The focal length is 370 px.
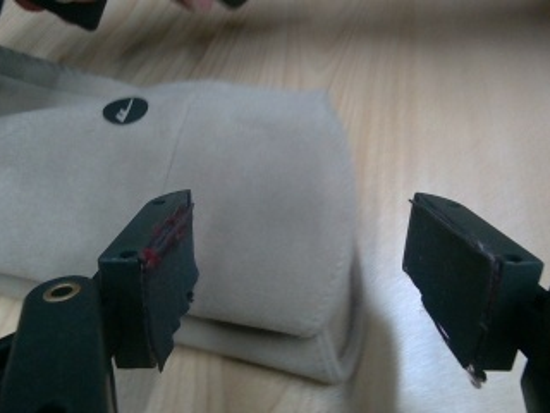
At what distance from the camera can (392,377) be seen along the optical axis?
10.7cm

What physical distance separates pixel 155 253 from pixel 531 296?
0.215ft

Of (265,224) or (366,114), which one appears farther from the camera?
(366,114)

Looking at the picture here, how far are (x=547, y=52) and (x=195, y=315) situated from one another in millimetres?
212

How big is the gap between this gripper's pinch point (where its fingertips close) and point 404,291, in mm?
41

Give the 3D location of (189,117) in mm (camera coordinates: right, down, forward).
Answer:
(-31, -32, 136)

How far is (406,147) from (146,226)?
0.385 feet

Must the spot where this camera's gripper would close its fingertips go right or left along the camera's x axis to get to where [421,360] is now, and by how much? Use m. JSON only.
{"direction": "right", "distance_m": 0.036}

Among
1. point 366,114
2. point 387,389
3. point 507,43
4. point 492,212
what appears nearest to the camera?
point 387,389

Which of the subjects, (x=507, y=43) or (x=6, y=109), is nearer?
(x=6, y=109)

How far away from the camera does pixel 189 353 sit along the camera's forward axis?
0.355 ft

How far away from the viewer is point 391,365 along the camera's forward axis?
0.109 m

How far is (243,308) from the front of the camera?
0.098 m

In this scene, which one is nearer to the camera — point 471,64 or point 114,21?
point 471,64

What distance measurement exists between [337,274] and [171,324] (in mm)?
50

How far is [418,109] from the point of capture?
0.548 feet

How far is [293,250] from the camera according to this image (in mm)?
106

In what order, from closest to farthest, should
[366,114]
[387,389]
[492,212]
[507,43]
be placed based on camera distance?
[387,389]
[492,212]
[366,114]
[507,43]

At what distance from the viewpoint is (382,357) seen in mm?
110

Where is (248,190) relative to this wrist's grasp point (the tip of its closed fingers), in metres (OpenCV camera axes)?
(-0.015, -0.013, 0.004)

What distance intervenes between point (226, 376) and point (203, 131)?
0.080m

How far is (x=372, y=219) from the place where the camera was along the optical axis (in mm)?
136

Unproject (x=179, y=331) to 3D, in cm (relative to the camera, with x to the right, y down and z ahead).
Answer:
(-2.6, 3.4, 10.1)

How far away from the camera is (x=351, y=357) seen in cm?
10.8

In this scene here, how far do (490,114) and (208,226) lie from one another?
13.6 cm

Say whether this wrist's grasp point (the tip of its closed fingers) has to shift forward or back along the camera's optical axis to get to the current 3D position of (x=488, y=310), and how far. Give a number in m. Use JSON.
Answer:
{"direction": "back", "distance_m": 0.048}

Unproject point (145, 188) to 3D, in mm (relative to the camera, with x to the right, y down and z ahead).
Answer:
(-42, -6, 120)
